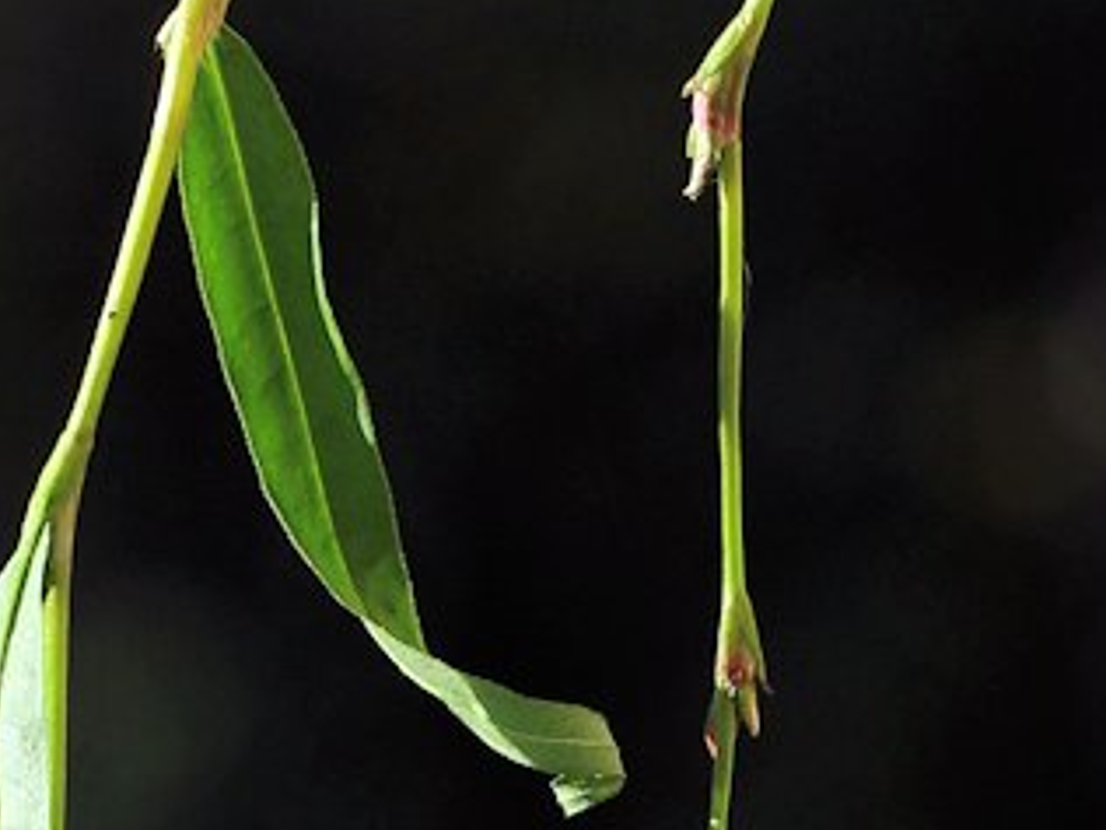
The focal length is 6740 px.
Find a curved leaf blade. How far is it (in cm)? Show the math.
Position in the image: (330, 415)
Opposite edges: (201, 71), (575, 817)
Size in pixels = sqrt((575 - 201)**2 + (817 - 71)**2) = 835 px
True size ~ 3.7 cm
Distance = focal length * true size / size in pixels = 6740 * 3.7 / 835 = 29.9 cm
